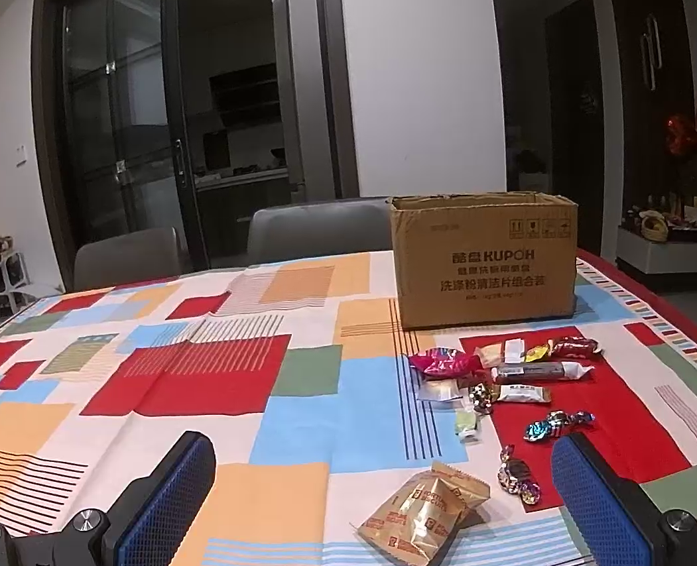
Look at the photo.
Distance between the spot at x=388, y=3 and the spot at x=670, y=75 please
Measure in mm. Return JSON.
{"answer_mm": 2007}
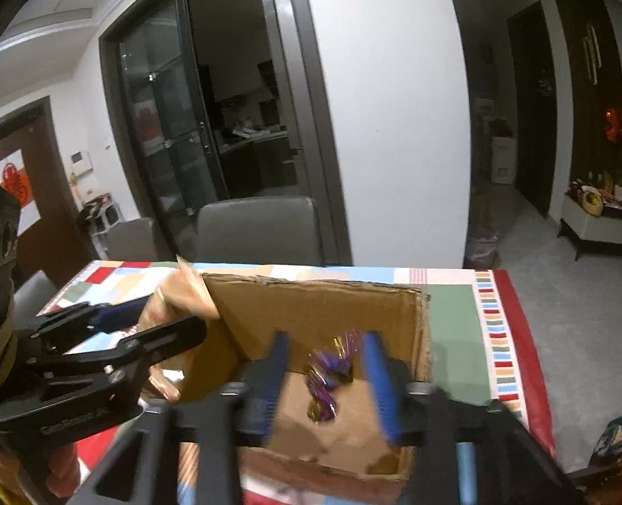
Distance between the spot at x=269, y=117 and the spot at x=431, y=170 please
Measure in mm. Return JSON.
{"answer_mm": 3050}
